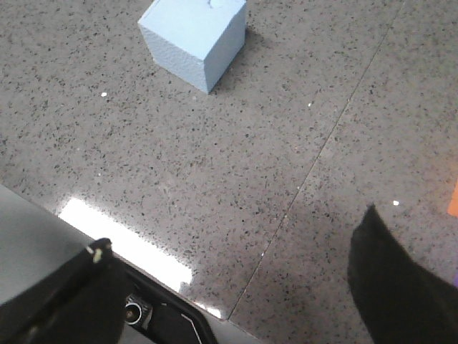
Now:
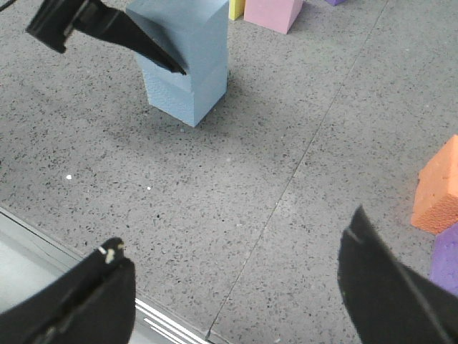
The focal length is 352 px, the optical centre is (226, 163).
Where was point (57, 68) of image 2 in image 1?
[48, 16]
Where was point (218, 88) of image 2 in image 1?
[234, 44]
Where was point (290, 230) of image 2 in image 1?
[313, 219]
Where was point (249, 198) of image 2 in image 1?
[269, 182]
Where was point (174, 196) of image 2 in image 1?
[189, 181]
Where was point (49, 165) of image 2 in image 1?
[55, 145]
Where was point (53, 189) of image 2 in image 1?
[63, 173]
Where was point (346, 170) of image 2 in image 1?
[381, 147]
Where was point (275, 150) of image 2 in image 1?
[300, 123]
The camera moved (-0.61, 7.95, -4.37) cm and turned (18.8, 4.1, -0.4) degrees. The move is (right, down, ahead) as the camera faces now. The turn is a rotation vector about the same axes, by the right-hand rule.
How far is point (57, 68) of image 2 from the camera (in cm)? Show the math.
Match in image 1: (48, 16)
Lens distortion: small
Without the rotation = (48, 16) rotated by (-18.8, -4.1, 0.4) degrees = (31, 135)
Disparity in y = 135 - 68 = 67 px
Pixels from centre = 135 - 163 = -28 px
Depth = (focal length × move down - pixels from centre × move ahead) / disparity = (352 × 7.95 - (-28) × (-4.37)) / 67 = (2798.4 - 122.36) / 67 = 2676.04 / 67 = 39.9 cm
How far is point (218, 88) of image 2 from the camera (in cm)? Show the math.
Match in image 1: (234, 44)
Lens distortion: small
Without the rotation = (234, 44) rotated by (-18.8, -4.1, 0.4) degrees = (209, 164)
Disparity in y = 164 - 88 = 76 px
Pixels from centre = 164 - 163 = 1 px
Depth = (focal length × move down - pixels from centre × move ahead) / disparity = (352 × 7.95 - 1 × (-4.37)) / 76 = (2798.4 - (-4.37)) / 76 = 2802.77 / 76 = 36.9 cm
